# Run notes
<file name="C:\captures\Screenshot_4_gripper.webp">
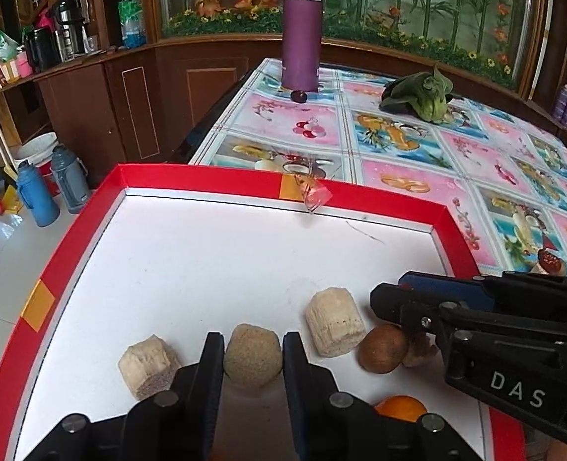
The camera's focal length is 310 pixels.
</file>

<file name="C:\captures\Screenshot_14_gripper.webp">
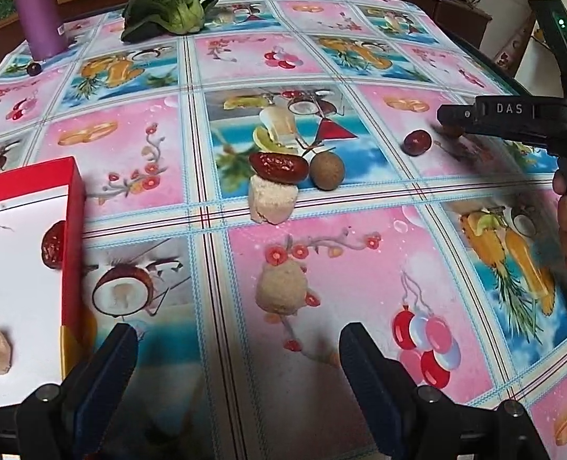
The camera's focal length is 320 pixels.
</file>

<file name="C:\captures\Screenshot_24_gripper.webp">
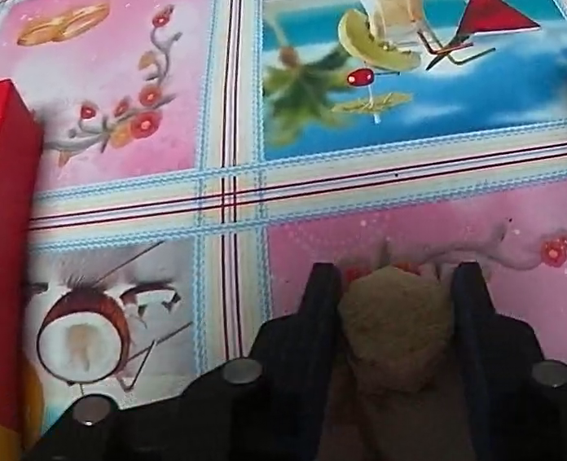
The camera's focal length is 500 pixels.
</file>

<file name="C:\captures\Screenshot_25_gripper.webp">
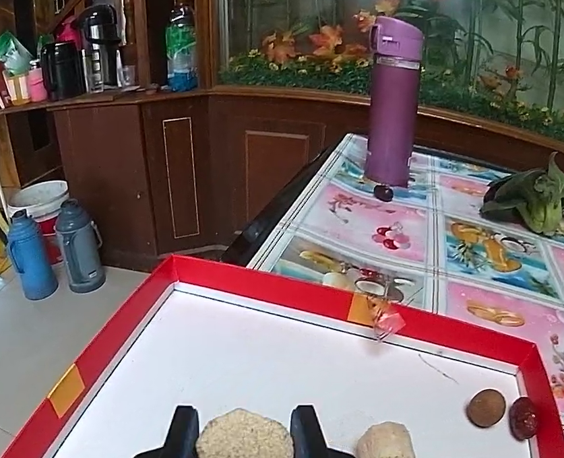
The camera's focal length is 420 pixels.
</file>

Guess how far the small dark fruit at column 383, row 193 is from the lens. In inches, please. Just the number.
19.5
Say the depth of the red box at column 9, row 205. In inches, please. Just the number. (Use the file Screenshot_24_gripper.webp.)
5.8
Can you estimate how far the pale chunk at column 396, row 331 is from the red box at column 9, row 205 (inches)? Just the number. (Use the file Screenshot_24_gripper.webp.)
4.9
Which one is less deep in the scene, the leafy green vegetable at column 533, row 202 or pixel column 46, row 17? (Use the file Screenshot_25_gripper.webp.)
leafy green vegetable at column 533, row 202
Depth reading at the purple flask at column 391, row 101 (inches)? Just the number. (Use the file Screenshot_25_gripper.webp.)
19.8
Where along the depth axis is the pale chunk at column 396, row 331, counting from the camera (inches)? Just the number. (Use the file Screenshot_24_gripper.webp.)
4.1
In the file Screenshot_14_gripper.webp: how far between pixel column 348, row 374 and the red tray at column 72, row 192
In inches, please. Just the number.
6.4
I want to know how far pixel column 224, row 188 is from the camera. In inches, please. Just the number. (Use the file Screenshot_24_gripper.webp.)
6.1
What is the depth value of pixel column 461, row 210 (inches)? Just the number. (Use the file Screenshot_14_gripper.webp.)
8.2
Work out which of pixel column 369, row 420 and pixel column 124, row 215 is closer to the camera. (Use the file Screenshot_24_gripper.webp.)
pixel column 369, row 420
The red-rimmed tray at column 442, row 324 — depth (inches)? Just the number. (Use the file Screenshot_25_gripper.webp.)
9.8
